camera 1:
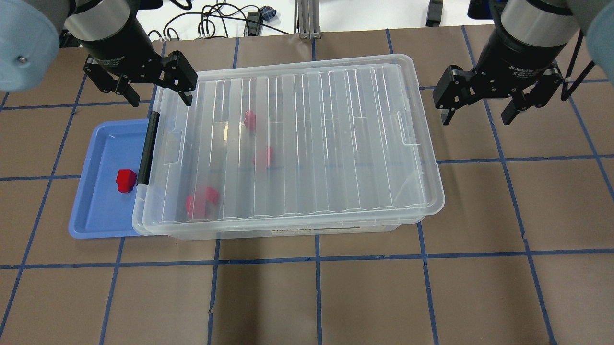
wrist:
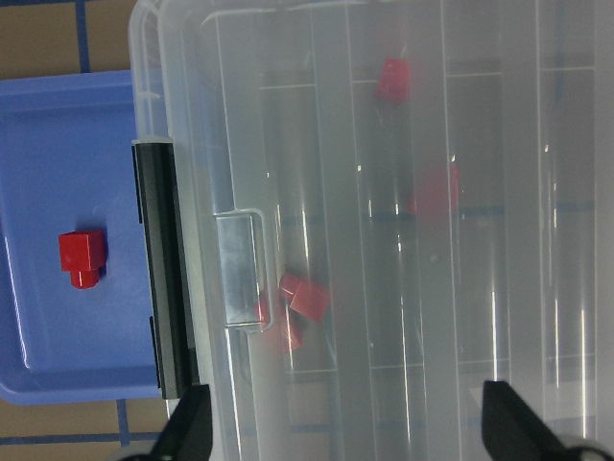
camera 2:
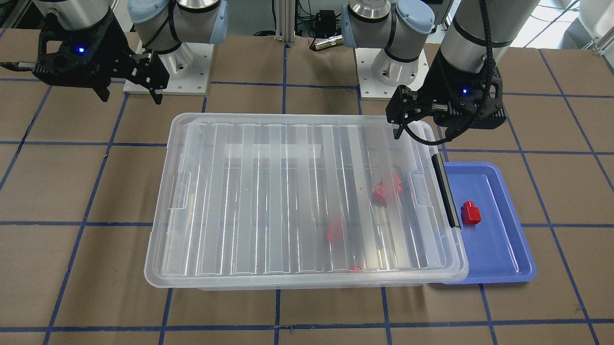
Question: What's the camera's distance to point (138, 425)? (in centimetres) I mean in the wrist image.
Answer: 49.9 cm.

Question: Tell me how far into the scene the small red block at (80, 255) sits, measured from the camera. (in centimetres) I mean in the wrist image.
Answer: 44.5 cm.

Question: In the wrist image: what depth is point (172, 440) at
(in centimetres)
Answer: 11.2 cm.

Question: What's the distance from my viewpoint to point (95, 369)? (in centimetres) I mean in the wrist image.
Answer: 48.8 cm.

